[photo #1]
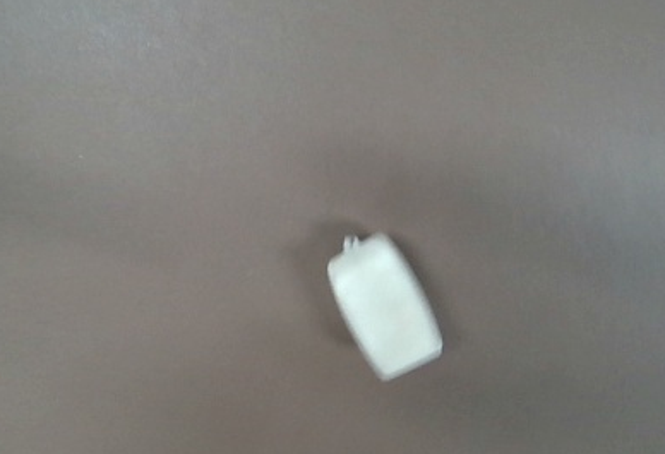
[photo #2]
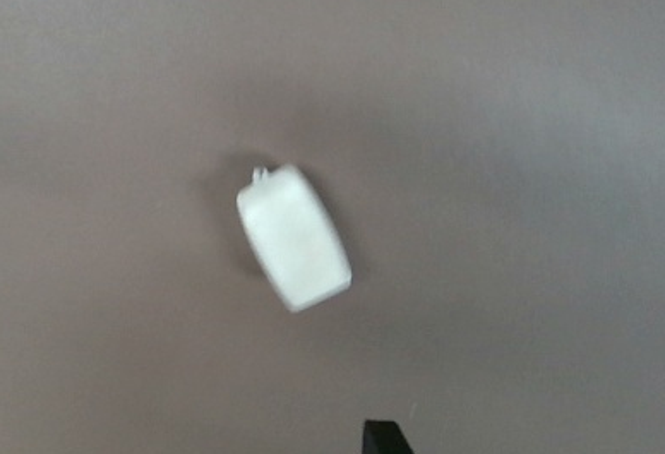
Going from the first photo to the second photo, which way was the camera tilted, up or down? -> down
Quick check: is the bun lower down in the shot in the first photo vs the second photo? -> yes
